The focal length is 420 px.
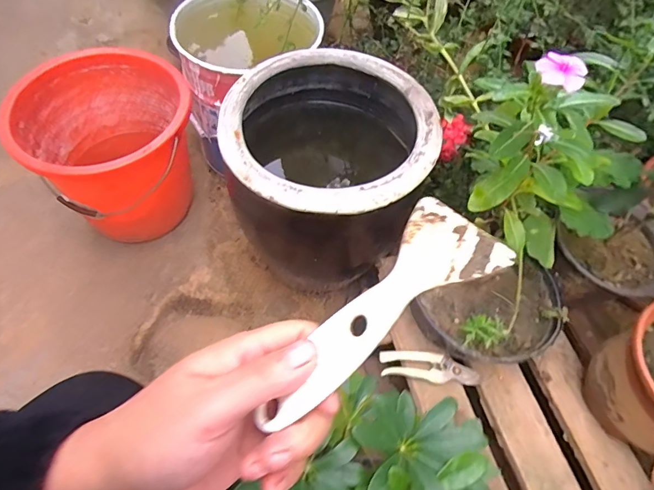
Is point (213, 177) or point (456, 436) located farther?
point (213, 177)

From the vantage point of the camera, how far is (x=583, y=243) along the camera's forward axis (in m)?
0.700

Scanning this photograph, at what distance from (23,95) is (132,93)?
0.696ft

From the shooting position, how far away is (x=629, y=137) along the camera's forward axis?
47.3 cm

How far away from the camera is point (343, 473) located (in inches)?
15.24

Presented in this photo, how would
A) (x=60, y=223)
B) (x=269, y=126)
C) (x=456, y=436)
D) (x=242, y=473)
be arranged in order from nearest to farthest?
(x=242, y=473), (x=456, y=436), (x=269, y=126), (x=60, y=223)

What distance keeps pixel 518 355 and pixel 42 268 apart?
0.903 m

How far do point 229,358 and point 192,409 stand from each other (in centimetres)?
2.9

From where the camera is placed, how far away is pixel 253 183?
552 millimetres

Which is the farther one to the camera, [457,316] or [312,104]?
[312,104]

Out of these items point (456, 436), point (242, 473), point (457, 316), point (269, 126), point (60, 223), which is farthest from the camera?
point (60, 223)

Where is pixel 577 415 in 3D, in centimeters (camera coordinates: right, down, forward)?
(39.0, 26.7, 68.2)

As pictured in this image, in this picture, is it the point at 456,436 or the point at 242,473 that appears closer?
the point at 242,473

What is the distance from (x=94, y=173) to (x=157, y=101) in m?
0.315

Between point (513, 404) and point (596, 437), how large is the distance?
12.7 cm

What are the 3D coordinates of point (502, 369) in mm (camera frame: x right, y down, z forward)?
(282, 203, 697)

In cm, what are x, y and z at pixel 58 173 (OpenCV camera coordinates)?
(-43.8, -11.7, 64.6)

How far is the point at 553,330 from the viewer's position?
66.7 cm

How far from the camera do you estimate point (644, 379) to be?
553mm

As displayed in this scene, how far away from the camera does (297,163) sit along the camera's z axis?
87.4cm

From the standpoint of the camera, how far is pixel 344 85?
0.761m

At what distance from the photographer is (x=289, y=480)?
198 millimetres

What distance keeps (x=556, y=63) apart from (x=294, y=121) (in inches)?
20.70
